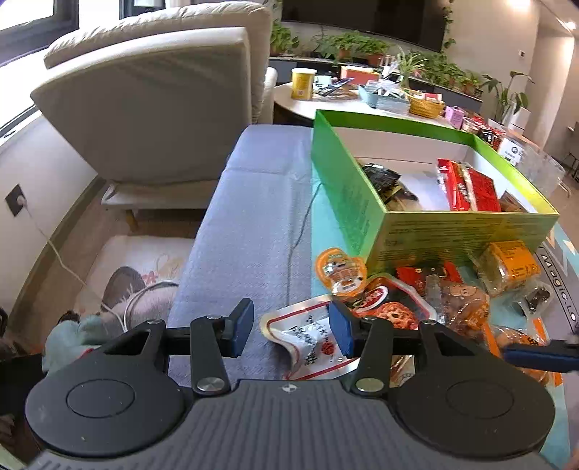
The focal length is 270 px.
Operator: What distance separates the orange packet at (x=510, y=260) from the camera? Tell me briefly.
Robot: From the viewpoint of this photo, the orange packet at (x=510, y=260) is 18.7 cm away.
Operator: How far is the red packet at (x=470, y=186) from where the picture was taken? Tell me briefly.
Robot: Looking through the camera, the red packet at (x=470, y=186) is about 25.8 cm away.
